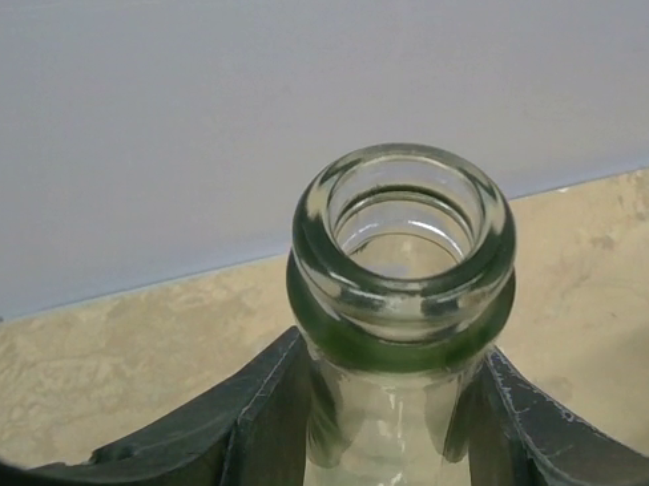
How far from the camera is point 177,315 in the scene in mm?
486

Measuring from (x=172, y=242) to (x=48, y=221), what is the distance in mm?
86

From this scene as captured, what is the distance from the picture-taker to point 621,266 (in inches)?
19.33

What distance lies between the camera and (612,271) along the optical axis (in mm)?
488

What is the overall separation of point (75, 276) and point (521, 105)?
38.5 centimetres

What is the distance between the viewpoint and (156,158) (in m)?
0.42

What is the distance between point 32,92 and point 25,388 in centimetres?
22.3

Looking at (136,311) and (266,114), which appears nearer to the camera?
(266,114)

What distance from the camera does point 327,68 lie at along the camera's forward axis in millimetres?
390

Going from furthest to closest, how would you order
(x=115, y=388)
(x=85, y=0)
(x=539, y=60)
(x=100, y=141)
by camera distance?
(x=115, y=388)
(x=539, y=60)
(x=100, y=141)
(x=85, y=0)

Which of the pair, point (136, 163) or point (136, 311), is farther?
point (136, 311)

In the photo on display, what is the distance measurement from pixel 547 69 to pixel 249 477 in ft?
1.42

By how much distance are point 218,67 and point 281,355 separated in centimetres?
28.7

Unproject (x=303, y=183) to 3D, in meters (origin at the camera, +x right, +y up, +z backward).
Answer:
(-0.015, 0.047, -0.471)

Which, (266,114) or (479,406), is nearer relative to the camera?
(479,406)

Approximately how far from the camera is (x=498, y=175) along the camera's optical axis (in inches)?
20.59

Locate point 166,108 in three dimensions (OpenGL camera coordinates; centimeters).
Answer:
(-9.8, 8.6, -38.7)

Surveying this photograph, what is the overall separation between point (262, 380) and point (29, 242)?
0.40 meters

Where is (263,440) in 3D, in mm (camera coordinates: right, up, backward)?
(-9, -31, -93)

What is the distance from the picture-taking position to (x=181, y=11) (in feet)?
1.11

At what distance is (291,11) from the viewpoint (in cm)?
35.1

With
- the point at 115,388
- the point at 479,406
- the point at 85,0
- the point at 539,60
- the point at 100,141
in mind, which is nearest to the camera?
the point at 479,406

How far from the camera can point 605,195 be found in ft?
1.76
